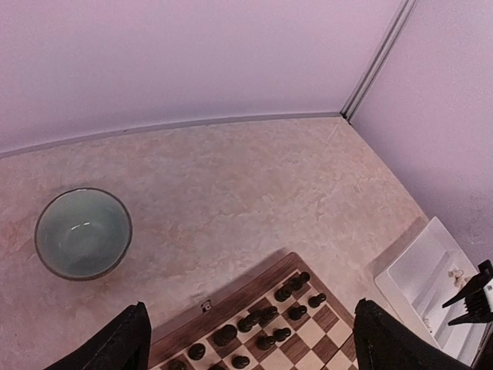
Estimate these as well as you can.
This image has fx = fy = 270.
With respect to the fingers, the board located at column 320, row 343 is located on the right.
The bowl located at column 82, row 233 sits 29.0 cm from the gripper's fingertips.
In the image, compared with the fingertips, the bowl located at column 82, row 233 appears higher.
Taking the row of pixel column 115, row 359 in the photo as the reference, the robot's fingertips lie above it.
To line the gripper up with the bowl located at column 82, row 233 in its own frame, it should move 20.7 cm to the left and 9.7 cm down.
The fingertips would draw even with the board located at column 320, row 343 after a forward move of 11.3 cm.
